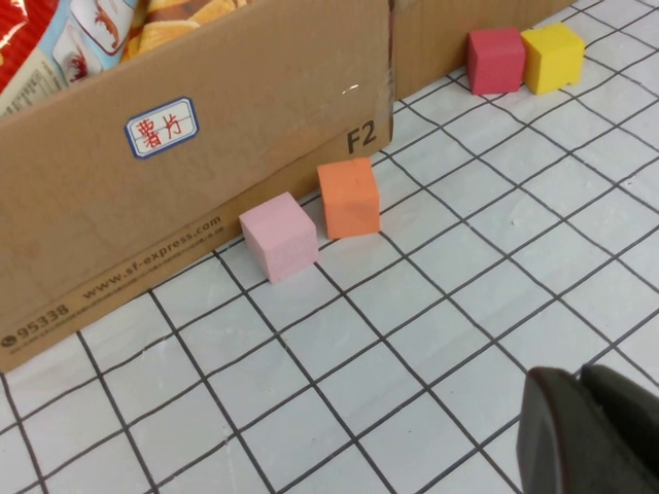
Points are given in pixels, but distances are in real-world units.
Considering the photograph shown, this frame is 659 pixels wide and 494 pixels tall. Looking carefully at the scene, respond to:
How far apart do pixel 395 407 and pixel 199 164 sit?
0.174 m

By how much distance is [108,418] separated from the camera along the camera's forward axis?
1.138 feet

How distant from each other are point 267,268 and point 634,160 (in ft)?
0.868

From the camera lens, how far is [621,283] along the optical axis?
0.369m

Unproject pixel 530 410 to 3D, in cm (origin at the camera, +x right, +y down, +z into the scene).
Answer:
(3.5, 2.7, 10.8)

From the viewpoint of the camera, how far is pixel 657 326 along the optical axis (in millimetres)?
350

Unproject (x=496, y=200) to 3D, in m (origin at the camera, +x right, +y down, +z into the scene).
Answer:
(0.116, -0.037, 0.420)

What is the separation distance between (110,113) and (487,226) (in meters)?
0.239

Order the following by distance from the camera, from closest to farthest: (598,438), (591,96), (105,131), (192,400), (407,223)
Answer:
(598,438)
(105,131)
(192,400)
(407,223)
(591,96)

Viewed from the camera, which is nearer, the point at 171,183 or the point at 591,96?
the point at 171,183

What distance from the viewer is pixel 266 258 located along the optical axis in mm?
375

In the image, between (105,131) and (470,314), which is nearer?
(105,131)

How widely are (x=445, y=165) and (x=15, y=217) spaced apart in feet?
0.916

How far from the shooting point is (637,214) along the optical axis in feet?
1.315

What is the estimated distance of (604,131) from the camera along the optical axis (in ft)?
1.488

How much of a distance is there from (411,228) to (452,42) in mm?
173

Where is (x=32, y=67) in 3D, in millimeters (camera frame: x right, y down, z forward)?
(-156, -100, 334)

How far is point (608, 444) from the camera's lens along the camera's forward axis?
0.084 m

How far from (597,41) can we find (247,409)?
419 millimetres

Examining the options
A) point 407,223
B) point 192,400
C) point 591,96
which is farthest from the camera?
point 591,96

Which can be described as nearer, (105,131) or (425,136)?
(105,131)

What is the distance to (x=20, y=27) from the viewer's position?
1.066 feet

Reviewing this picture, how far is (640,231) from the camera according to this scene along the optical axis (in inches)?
15.44
